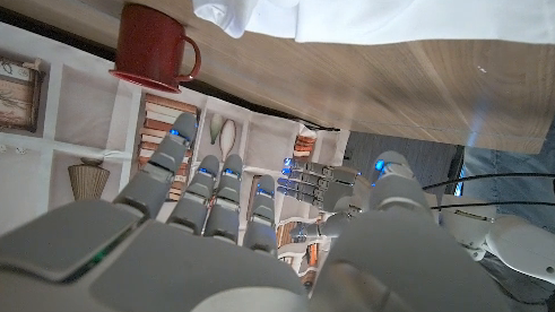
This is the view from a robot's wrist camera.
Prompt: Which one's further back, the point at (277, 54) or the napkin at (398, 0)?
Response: The point at (277, 54).

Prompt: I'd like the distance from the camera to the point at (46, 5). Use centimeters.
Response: 38.8 centimeters.

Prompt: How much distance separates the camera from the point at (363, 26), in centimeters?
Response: 19.0 centimeters.

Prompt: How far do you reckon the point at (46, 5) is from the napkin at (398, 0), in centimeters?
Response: 49.7 centimeters.

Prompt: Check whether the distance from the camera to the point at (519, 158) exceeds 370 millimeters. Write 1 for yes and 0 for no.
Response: 1

